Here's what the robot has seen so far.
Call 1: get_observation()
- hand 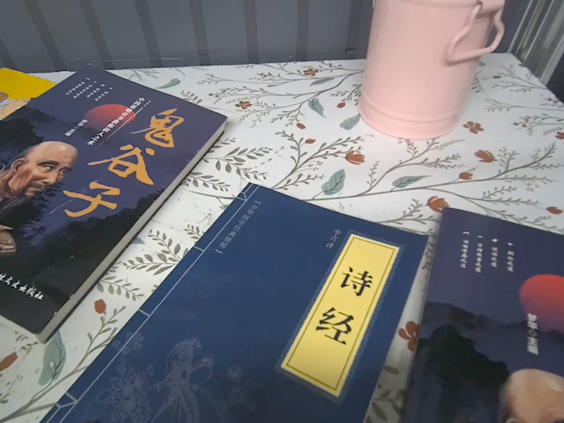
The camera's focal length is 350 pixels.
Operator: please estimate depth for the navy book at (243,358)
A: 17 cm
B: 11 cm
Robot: A
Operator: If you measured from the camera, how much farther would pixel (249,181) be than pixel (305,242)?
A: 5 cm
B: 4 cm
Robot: A
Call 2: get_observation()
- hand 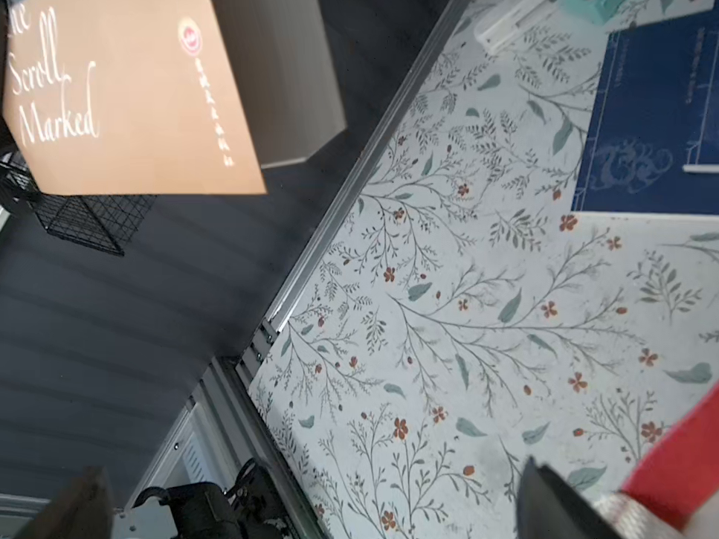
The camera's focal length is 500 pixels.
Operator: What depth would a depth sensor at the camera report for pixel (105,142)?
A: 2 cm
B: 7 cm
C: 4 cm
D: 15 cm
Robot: D
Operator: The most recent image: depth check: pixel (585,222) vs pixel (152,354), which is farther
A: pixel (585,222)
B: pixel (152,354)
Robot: B
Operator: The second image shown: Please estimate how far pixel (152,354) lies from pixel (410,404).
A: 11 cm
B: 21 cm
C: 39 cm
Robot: C
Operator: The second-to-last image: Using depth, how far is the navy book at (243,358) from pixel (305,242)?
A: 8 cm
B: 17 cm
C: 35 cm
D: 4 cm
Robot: A
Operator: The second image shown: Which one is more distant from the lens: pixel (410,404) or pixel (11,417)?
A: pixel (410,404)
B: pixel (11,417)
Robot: B
